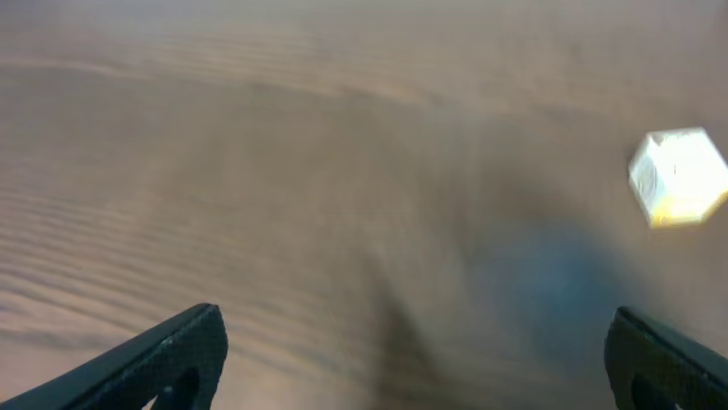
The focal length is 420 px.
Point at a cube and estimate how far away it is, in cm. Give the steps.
Position in the image: (680, 169)
Edge pixels: (676, 131), (686, 222)
Apparent size = sqrt((686 - 676)**2 + (222 - 131)**2) = 92 px
Physical size ~ 4.7 cm
Distance from the camera = focal length * physical size / apparent size = 420 * 4.7 / 92 = 21.5 cm
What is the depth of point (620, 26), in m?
0.32
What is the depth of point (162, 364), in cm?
7.3
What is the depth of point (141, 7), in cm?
39.5
